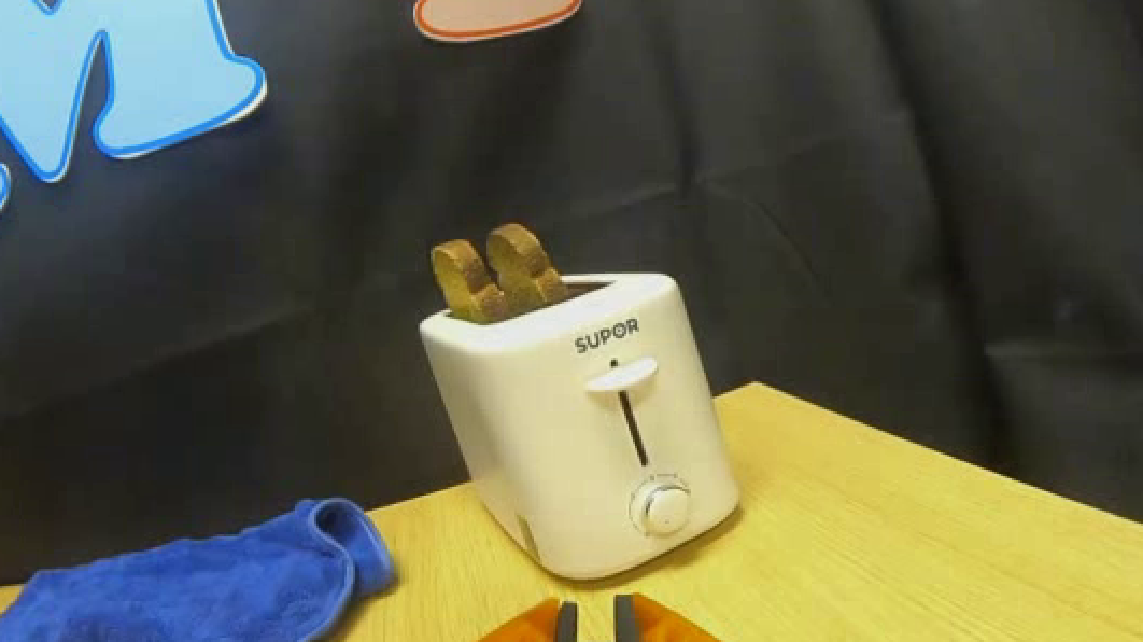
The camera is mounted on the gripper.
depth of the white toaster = 32.2 centimetres
